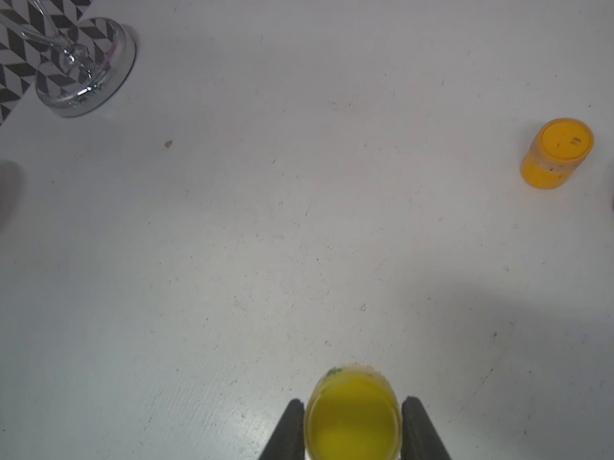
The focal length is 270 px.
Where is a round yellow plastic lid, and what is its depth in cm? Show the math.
Pixel: (566, 135)
Endpoints: (564, 118), (568, 163)
Span in pixels = √((568 - 564)² + (163 - 118)²) = 45 px
Actual span ≈ 3.4 cm
Depth = focal length × actual span / span in pixels = 270 × 3.4 / 45 = 20.4 cm
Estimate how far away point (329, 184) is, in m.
0.261
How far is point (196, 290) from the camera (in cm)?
25.6
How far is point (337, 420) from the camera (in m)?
0.092
